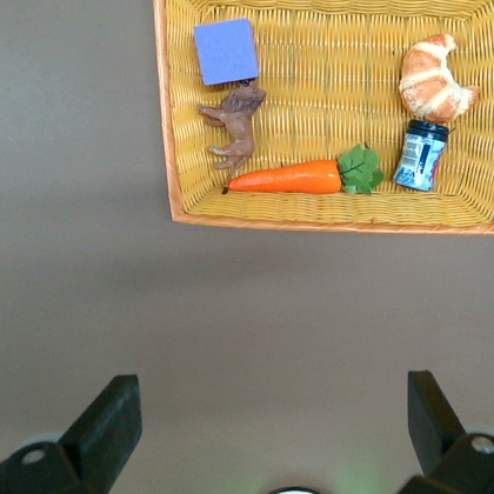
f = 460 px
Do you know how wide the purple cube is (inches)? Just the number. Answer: 2.4
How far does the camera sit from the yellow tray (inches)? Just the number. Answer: 21.2
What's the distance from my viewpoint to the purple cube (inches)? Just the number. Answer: 19.0
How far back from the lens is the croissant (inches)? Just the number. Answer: 20.1
